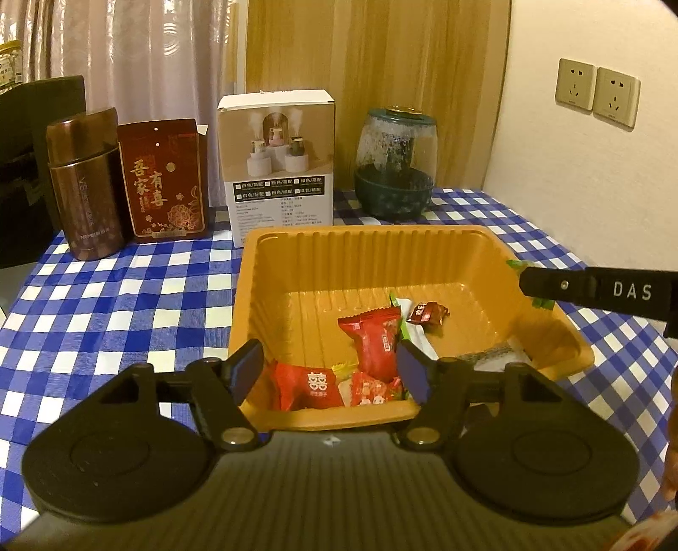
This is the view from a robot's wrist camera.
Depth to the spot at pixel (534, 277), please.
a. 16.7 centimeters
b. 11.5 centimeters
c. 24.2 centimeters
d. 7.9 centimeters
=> a
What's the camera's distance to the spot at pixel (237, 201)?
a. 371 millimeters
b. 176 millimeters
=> a
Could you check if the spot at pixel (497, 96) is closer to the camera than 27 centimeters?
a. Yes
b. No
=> b
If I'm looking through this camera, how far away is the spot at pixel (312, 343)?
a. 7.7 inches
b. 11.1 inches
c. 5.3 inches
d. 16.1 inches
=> b
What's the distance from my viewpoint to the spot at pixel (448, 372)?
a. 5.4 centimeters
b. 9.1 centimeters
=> b
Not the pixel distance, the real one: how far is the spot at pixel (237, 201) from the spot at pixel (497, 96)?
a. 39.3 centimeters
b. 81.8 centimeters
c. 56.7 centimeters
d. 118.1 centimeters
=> c
